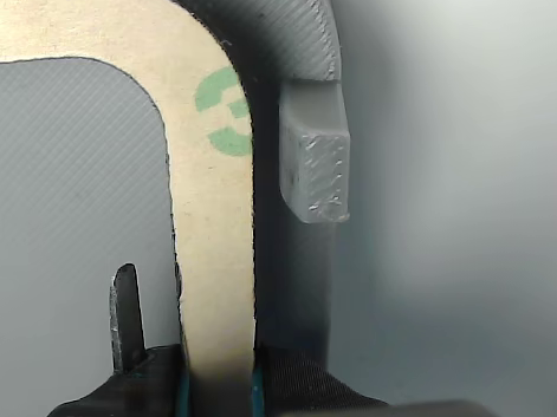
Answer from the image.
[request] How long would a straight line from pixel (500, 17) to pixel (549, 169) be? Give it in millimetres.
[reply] My estimate is 38 mm.
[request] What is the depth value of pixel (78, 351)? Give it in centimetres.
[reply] It's 15 cm away.
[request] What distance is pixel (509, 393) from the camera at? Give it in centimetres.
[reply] The depth is 21 cm.
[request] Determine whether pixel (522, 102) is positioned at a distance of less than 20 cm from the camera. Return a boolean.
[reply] True
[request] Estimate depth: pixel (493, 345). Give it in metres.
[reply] Around 0.20 m.
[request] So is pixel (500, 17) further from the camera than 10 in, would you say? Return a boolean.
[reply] False
